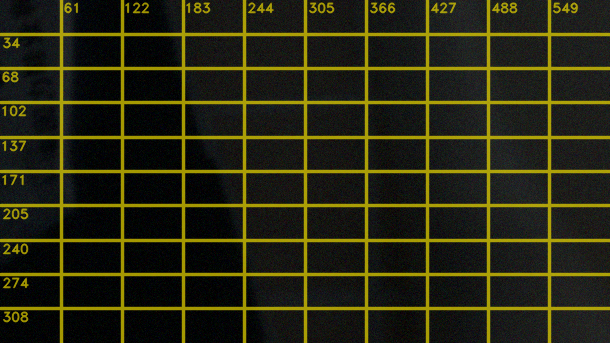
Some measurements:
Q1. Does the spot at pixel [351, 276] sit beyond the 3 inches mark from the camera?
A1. Yes.

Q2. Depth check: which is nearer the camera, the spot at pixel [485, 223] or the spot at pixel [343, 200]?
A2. The spot at pixel [485, 223].

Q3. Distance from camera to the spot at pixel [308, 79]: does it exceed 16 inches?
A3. No.

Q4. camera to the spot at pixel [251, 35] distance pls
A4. 7.2 inches.

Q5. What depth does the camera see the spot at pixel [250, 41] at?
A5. 7.2 inches.

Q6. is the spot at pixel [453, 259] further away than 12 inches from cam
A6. No.

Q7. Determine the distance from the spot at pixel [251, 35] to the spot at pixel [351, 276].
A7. 2.2 inches.

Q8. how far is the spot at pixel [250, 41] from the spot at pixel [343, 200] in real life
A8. 1.5 inches.

